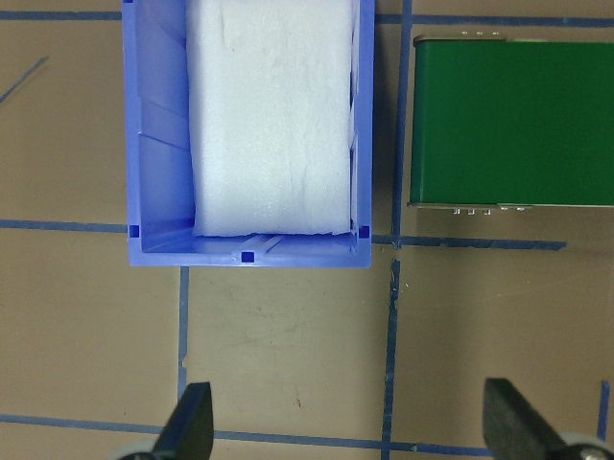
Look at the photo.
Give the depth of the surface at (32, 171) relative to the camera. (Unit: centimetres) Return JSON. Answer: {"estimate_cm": 51.2}
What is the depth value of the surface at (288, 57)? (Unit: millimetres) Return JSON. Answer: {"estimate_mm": 454}
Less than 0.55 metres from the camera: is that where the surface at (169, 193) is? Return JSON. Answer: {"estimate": true}
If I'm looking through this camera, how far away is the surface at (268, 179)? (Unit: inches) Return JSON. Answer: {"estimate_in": 18.2}
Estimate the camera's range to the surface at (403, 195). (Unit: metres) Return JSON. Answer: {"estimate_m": 0.489}
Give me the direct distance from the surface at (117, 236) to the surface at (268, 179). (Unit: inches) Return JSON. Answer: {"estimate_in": 7.6}
